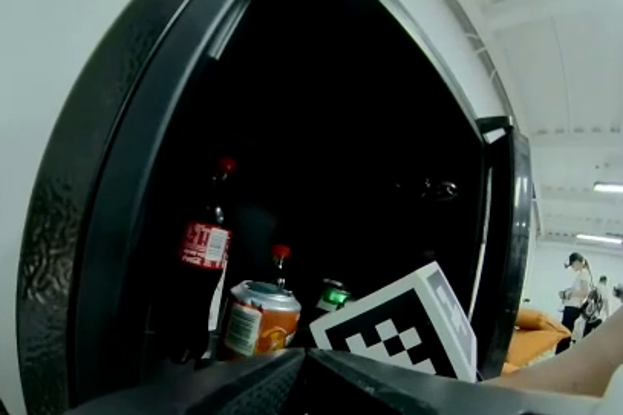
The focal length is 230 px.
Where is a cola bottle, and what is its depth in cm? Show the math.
Position in the image: (201, 256)
Opposite edges: (178, 255), (225, 263)
Span in the image = sqrt((225 - 178)**2 + (263 - 255)**2) = 48 px
True span ~ 5.0 cm
Distance = focal length * true span / span in the image = 230 * 5.0 / 48 = 24.0 cm
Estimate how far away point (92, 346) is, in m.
0.056
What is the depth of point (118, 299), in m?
0.062
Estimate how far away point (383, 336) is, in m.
0.105
